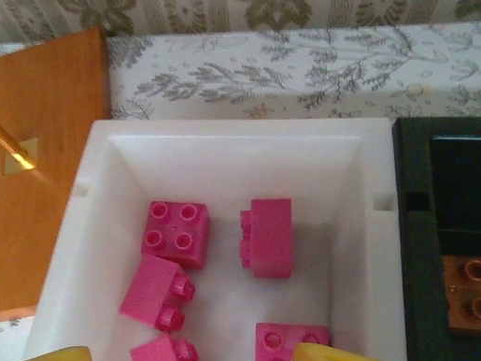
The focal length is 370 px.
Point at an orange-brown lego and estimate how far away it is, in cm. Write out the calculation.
Location: (465, 295)
Opposite edges: (463, 256), (463, 332)
Size in pixels = 332 - 256 = 76 px
Physical size: about 3.2 cm
Distance from the camera = focal length * physical size / size in pixels = 370 * 3.2 / 76 = 15.6 cm
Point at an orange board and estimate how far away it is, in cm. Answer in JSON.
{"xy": [7, 187], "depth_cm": 23.7}
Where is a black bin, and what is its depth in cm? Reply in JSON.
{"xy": [437, 158], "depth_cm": 13.2}
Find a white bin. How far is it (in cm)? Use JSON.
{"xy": [232, 137], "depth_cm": 14.5}
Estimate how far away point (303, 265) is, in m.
0.193
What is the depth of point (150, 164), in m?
0.170
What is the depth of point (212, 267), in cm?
20.3
